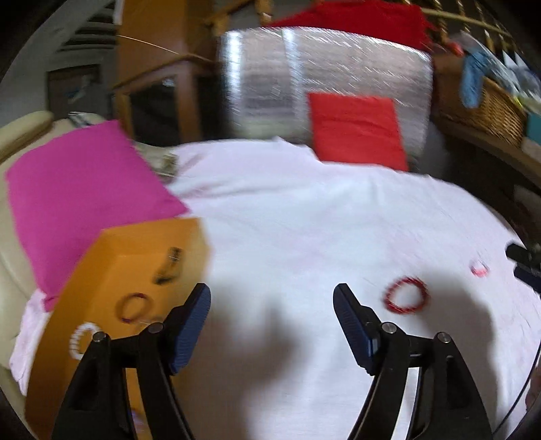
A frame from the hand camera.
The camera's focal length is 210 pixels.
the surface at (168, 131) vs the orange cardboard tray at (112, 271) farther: the surface at (168, 131)
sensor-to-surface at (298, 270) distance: 0.276 meters
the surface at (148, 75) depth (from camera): 0.555 meters
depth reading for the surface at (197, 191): 0.506 meters
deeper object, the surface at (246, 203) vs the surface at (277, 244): the surface at (246, 203)
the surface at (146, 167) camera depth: 0.408 meters
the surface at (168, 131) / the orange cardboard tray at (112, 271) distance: 0.693 meters
